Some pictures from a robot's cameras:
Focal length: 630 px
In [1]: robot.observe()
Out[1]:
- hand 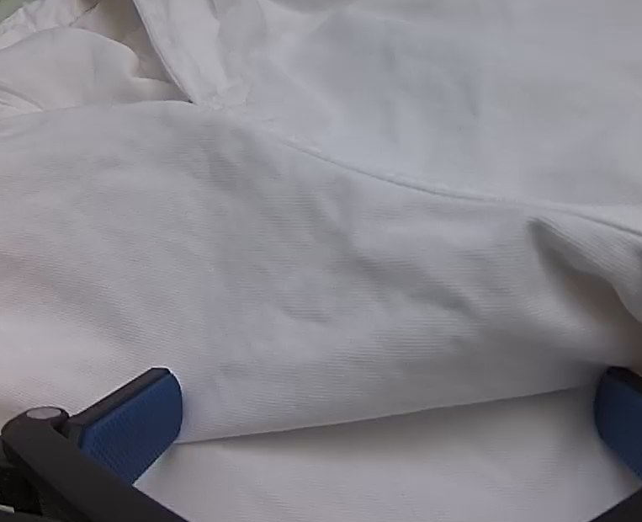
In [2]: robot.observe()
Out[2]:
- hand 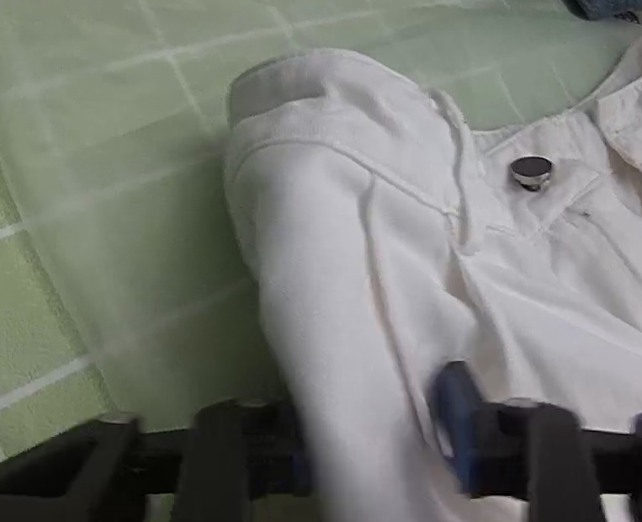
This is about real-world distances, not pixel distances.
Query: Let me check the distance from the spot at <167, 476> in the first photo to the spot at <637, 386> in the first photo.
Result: around 0.11 m
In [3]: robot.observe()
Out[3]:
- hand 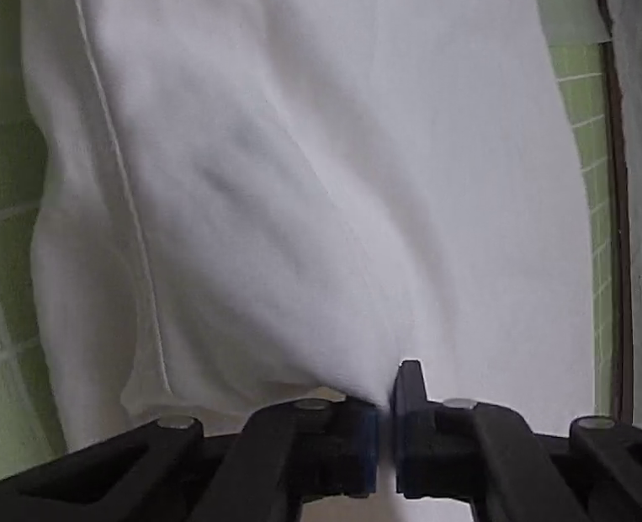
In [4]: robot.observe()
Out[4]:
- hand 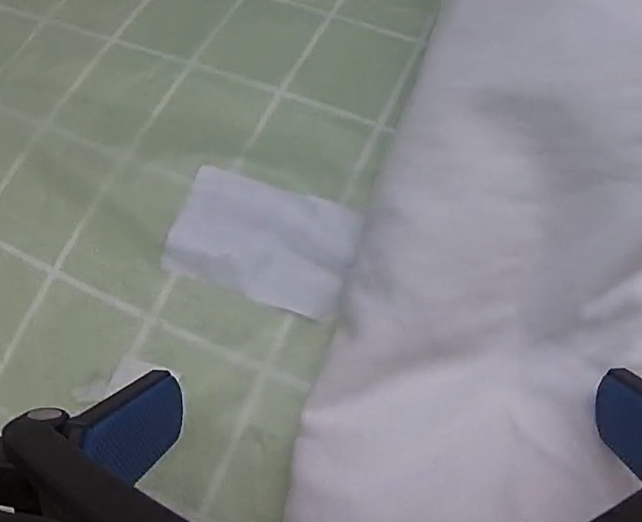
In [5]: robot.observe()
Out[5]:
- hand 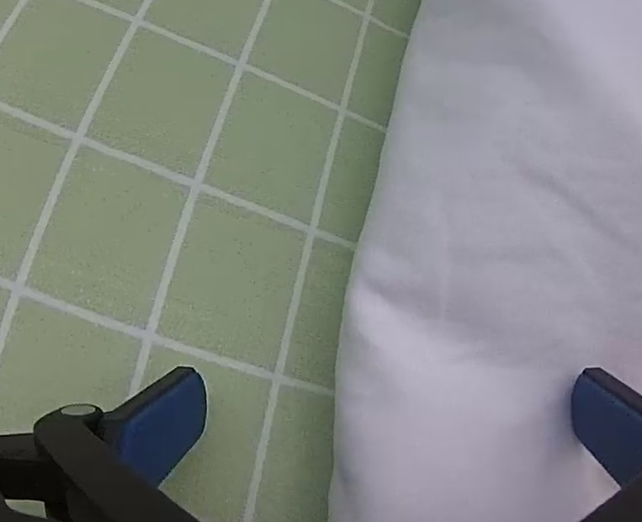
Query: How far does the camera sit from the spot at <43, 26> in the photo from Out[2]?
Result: around 0.17 m
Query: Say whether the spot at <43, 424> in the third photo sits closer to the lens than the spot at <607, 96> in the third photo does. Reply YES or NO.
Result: YES
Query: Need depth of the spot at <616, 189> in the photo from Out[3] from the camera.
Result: around 0.53 m
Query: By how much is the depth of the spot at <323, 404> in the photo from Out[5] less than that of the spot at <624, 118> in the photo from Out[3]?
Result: 0.33 m
